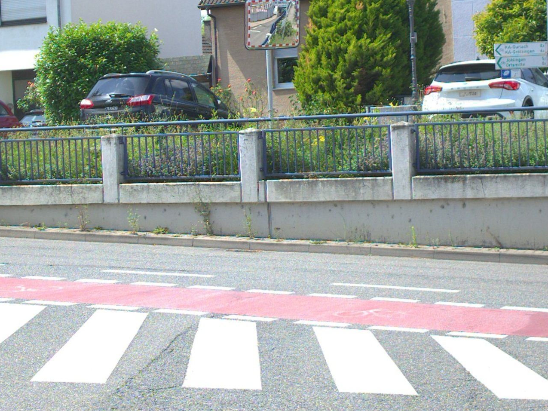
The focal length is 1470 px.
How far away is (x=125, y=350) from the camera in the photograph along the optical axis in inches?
442

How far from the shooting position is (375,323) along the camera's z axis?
44.9 feet

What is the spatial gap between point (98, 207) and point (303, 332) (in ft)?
42.0

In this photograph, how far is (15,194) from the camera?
25726 mm

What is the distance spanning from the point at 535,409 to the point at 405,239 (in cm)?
1394

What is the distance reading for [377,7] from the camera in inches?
1533

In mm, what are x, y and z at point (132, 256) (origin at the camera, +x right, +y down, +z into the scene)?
(-2052, 729, 21264)

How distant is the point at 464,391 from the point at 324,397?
1.04 meters

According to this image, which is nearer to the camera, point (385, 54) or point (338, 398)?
point (338, 398)

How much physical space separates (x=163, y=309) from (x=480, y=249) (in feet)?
30.2

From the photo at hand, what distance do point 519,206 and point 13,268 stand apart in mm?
8104

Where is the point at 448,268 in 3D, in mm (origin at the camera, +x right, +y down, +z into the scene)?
(2409, 863, 20525)

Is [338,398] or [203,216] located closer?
[338,398]

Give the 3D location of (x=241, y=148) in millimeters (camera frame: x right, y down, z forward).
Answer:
(-542, -952, 24551)

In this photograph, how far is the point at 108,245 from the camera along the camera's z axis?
919 inches

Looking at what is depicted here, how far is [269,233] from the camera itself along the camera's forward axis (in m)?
23.9

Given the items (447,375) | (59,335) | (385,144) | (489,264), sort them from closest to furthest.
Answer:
(447,375) < (59,335) < (489,264) < (385,144)

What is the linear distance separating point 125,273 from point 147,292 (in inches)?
89.5

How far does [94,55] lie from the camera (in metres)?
39.8

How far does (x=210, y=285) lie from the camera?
54.4ft

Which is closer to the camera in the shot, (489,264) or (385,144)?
(489,264)

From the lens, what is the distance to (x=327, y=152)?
23832mm

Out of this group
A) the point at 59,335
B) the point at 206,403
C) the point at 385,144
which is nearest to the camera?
the point at 206,403
